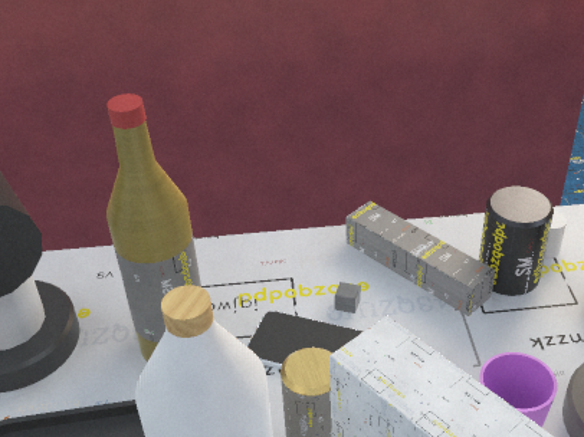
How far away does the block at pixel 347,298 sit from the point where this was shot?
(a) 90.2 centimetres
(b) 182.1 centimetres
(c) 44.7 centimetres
(a) 90.2 centimetres
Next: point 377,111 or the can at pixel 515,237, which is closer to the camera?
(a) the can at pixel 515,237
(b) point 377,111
(a) the can at pixel 515,237
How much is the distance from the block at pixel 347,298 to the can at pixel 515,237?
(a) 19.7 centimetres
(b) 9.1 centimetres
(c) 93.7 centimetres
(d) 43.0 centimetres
(a) 19.7 centimetres
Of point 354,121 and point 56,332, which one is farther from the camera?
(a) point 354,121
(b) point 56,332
(a) point 354,121
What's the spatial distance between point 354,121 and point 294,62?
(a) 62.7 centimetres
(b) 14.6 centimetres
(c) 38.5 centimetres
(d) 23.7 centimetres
(b) 14.6 centimetres
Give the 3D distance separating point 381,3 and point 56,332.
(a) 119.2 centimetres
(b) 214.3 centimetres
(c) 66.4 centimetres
(c) 66.4 centimetres
